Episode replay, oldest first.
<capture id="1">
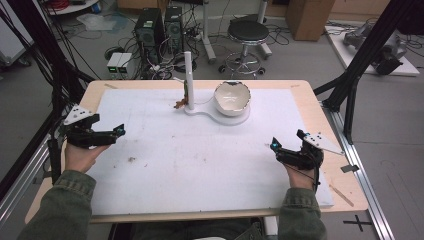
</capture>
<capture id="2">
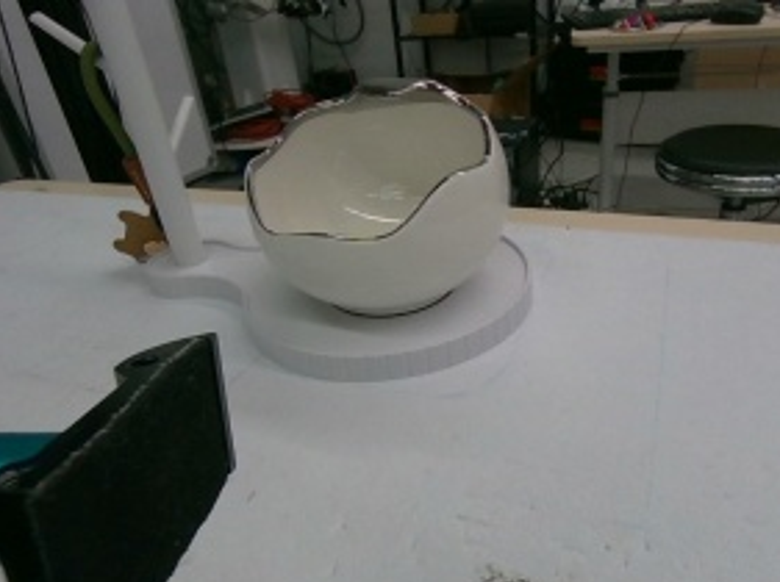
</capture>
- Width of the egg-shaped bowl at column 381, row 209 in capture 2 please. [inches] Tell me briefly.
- Around 4.9 in, I'd say.
